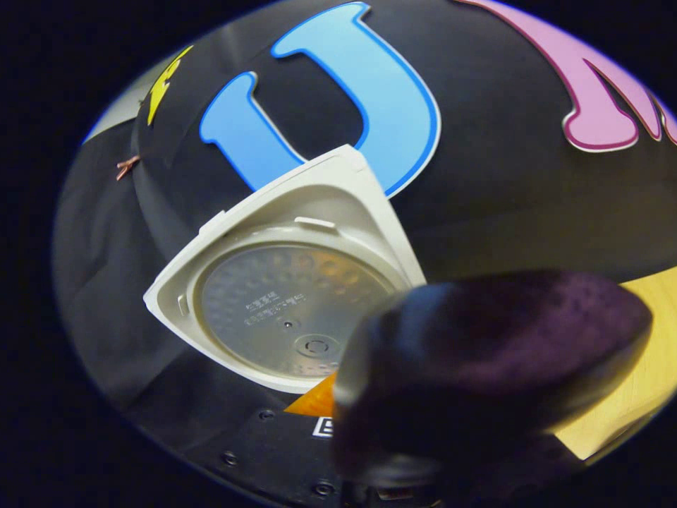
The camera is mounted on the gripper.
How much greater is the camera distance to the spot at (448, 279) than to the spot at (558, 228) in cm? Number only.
15.4
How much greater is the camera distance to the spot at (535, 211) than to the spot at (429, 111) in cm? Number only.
2.7
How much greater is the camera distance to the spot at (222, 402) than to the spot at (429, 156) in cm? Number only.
23.1
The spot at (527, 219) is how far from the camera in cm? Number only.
19.4
